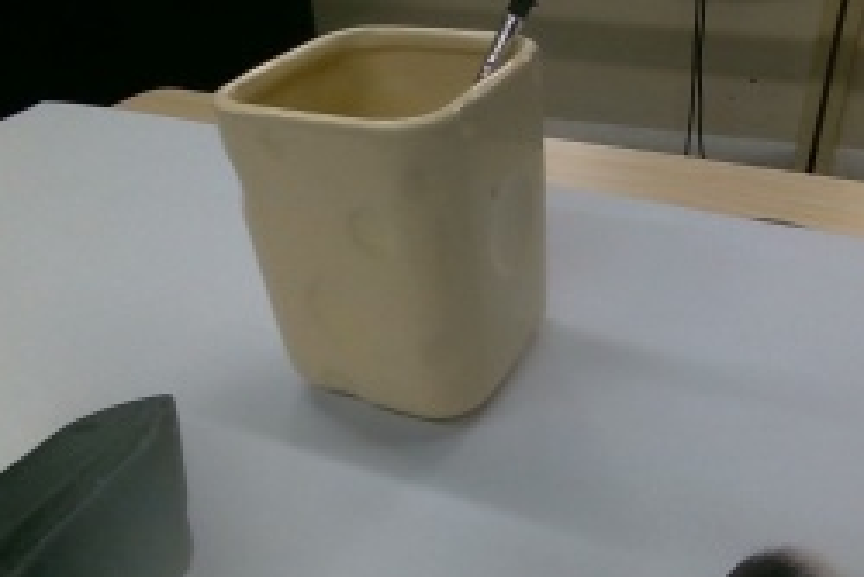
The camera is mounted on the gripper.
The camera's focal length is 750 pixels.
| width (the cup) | 95 mm |
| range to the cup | 192 mm |
